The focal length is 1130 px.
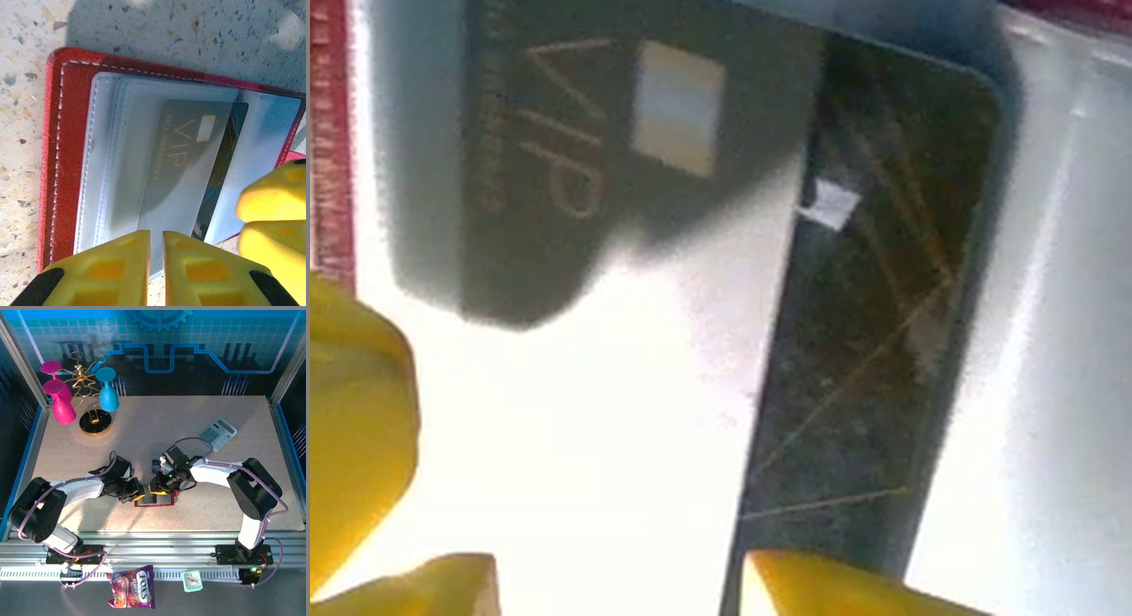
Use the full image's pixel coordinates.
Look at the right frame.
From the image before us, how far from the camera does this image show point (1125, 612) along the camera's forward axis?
3.73 inches

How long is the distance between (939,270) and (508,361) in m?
0.055

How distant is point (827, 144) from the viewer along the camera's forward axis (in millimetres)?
90

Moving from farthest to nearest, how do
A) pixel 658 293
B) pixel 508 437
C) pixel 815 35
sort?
pixel 508 437
pixel 658 293
pixel 815 35

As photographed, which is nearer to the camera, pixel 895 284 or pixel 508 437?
pixel 895 284

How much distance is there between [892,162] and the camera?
8.8cm

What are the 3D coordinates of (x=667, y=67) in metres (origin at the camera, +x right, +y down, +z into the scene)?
(-0.005, -0.021, 0.096)

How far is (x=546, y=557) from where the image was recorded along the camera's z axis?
0.139 meters

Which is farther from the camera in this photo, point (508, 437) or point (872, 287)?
point (508, 437)

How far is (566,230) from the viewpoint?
0.112 meters

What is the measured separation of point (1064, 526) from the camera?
95 mm

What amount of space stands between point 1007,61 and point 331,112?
89mm

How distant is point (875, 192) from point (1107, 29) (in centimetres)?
2.1

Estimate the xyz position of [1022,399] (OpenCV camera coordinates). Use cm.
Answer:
(2.3, 0.7, 9.2)

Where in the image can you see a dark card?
[872,267]

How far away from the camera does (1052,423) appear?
0.092 meters

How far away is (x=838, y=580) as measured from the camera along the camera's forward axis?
8.6cm

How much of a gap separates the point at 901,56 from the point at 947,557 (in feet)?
0.148
